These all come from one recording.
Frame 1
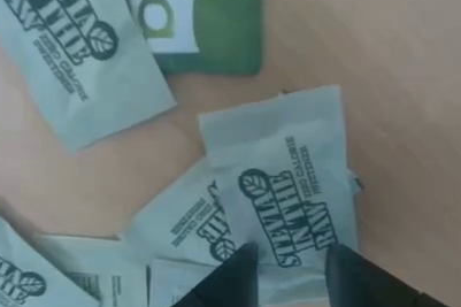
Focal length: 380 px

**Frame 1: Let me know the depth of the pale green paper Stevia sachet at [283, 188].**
10.2 centimetres

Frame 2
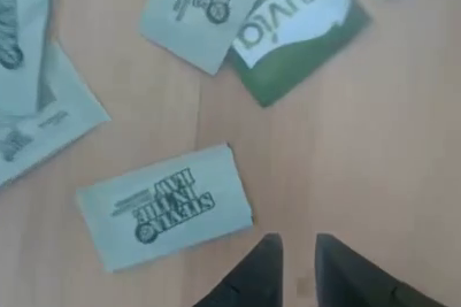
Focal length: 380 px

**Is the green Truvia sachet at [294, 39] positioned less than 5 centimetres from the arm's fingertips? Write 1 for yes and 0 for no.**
0

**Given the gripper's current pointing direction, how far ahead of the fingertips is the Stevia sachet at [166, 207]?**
4.0 centimetres

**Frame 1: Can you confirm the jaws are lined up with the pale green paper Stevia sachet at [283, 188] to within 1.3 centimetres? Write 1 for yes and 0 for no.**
0

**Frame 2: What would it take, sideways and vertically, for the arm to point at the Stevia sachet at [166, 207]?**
4.6 centimetres left / 0.1 centimetres up

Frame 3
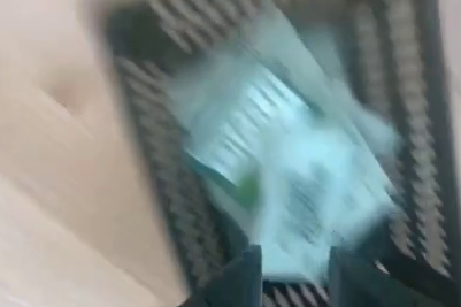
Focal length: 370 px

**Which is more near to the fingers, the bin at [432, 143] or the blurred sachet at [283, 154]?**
the blurred sachet

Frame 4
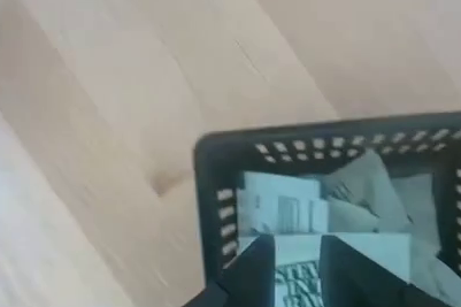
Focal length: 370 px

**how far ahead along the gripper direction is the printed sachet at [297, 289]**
2.1 centimetres

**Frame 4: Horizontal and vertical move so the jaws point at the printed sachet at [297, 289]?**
0.4 centimetres right / 2.3 centimetres down

